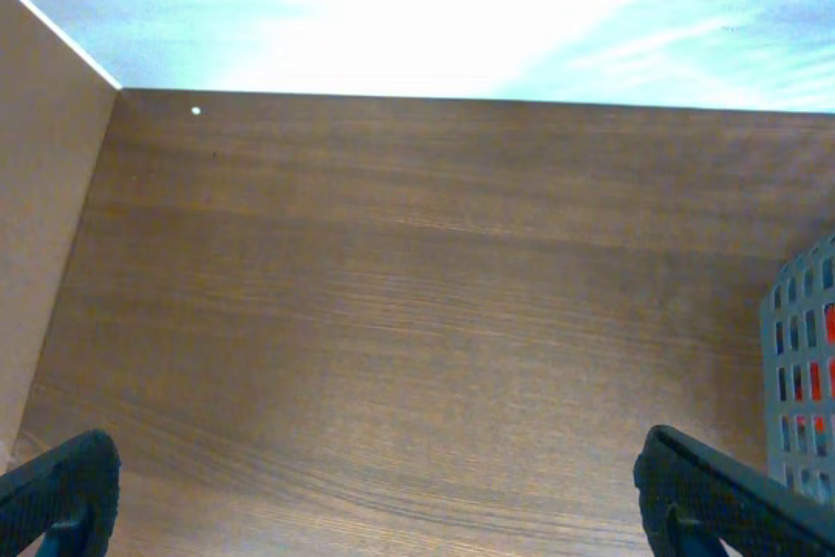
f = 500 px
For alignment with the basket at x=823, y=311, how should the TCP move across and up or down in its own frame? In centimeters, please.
29.9cm right / 10.1cm down.

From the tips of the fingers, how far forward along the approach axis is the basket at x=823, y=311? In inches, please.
Around 9.2in.

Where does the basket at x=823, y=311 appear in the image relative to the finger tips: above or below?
Above.

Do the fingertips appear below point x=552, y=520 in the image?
No.

